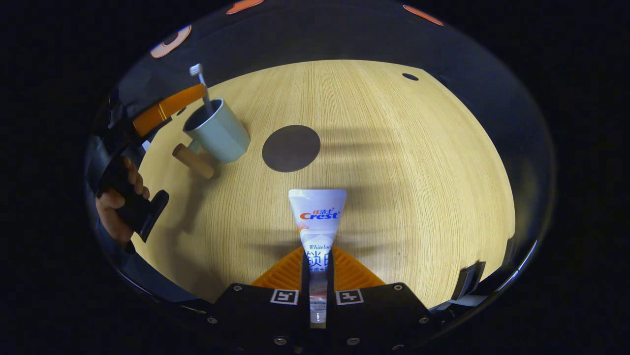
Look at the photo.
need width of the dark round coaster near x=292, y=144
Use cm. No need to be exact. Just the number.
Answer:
9
